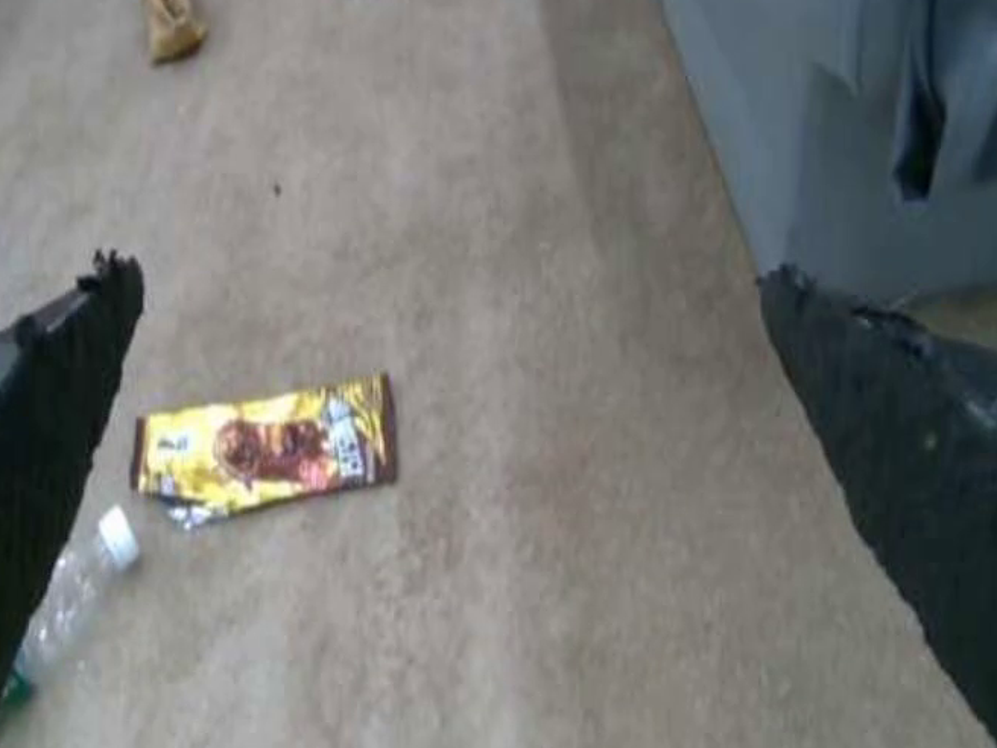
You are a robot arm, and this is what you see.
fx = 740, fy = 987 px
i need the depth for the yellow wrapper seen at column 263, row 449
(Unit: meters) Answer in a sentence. In this image, the depth of the yellow wrapper seen at column 263, row 449 is roughly 0.579 meters.
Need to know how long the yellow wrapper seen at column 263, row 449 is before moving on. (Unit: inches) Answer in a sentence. The maximum extent of the yellow wrapper seen at column 263, row 449 is roughly 8.3 inches.
